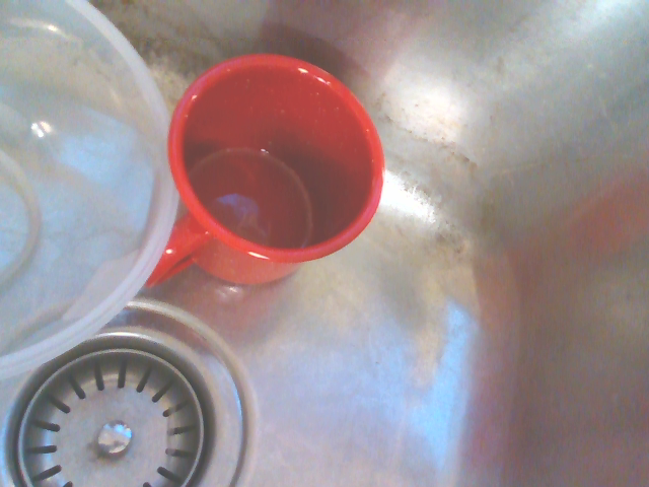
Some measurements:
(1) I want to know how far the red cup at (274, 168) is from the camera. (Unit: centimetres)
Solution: It's 30.6 cm away.
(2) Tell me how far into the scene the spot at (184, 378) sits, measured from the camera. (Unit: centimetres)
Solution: That's 27.6 cm.
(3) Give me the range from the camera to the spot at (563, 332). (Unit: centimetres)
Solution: The camera is 28.2 cm from the spot at (563, 332).
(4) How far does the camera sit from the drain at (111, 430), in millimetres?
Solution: Approximately 267 mm.
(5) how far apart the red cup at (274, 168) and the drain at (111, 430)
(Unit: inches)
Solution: Best guess: 5.5 in.
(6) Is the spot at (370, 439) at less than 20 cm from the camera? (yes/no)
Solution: no
